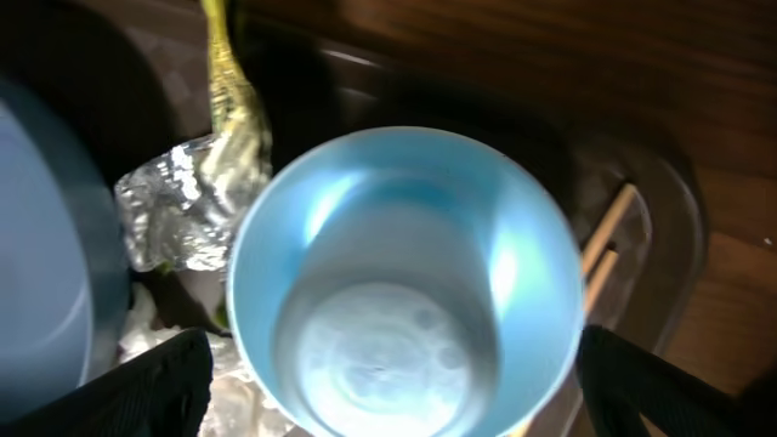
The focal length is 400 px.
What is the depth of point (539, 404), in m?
0.135
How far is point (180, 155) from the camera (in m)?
0.171
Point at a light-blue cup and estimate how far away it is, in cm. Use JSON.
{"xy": [406, 291], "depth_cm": 9.2}
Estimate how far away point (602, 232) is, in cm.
16.4
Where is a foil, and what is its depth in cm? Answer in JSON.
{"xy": [187, 194], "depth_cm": 17.5}
